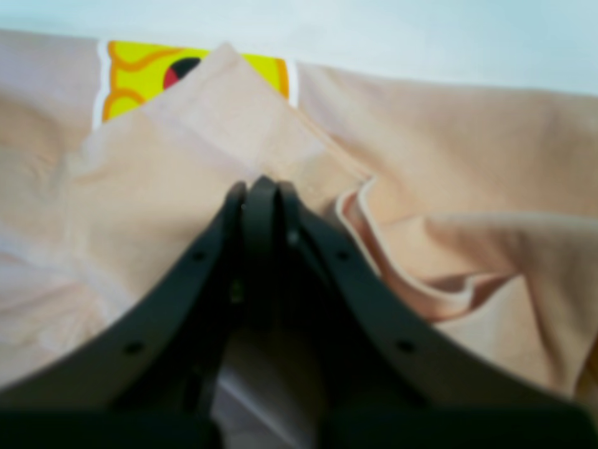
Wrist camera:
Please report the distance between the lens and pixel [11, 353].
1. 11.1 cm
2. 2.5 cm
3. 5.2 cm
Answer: 1.
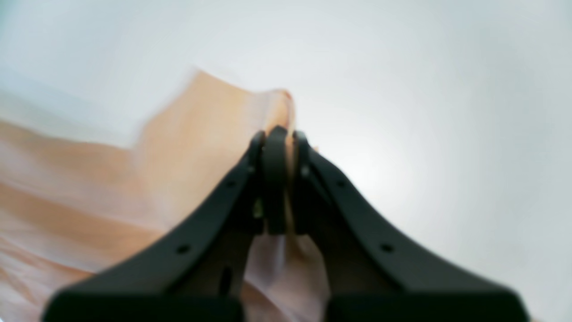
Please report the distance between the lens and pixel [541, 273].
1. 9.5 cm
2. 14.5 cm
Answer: 2.
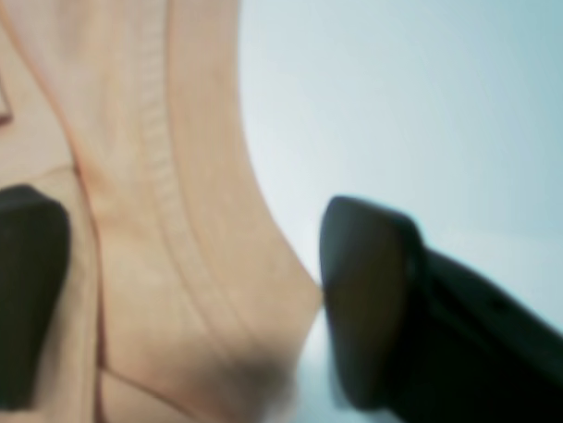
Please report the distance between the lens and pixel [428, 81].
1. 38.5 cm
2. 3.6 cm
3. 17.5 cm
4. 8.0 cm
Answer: 3.
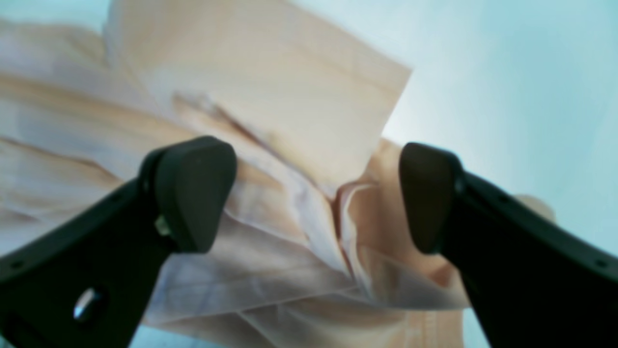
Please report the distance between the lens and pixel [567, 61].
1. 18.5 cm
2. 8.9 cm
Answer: 1.
